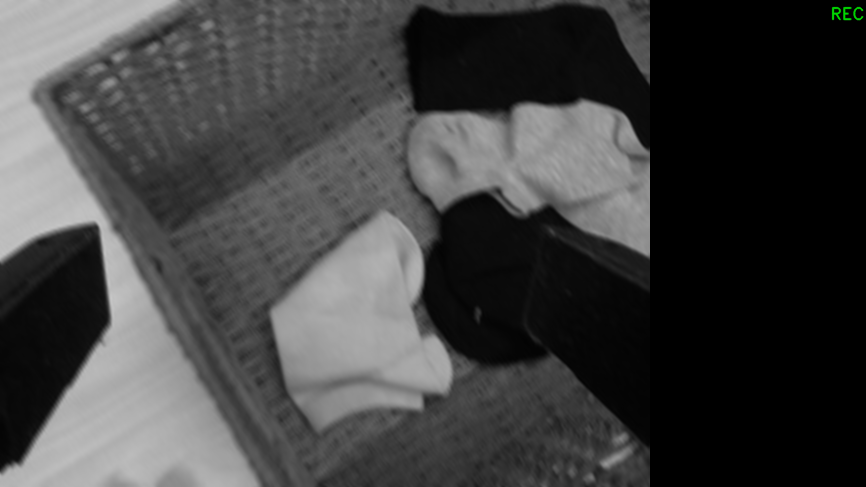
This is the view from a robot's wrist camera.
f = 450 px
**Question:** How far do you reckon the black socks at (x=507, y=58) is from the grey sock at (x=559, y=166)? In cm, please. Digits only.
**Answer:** 8.9

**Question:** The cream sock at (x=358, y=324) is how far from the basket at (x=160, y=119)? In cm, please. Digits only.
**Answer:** 15.5

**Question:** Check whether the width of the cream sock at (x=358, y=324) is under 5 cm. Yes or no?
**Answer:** No.

